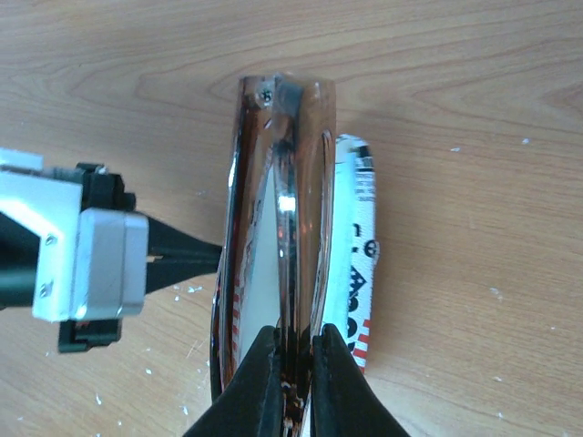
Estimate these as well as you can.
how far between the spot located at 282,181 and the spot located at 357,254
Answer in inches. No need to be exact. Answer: 5
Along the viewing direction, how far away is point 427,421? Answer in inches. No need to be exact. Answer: 8
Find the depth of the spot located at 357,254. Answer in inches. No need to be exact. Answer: 8
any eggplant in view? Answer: No, no eggplant.
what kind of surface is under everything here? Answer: It's a brown surface with a wood-grain look.
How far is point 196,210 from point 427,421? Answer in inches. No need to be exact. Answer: 9
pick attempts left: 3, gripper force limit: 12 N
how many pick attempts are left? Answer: 3 pick attempts
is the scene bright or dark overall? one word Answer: Bright
